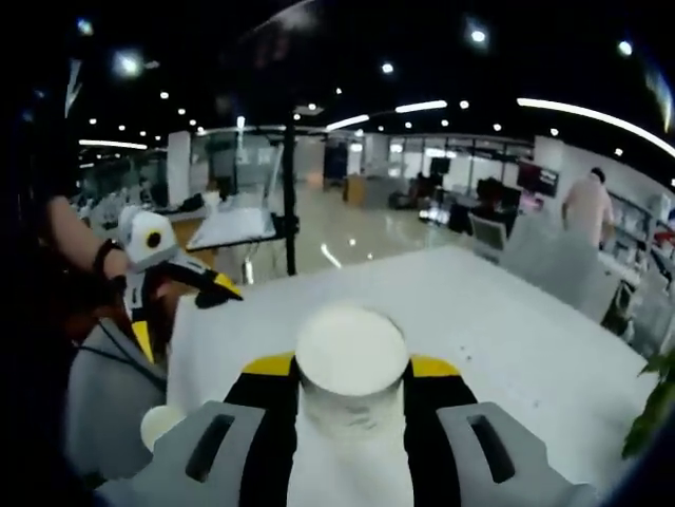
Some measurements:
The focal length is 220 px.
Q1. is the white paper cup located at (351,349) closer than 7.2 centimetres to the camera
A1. Nope.

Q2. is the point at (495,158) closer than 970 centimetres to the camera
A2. Yep.

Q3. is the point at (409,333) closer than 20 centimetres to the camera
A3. Nope.

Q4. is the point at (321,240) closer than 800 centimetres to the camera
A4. Yep.

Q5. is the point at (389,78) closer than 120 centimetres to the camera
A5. Nope.

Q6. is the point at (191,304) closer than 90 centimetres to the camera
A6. Yep.

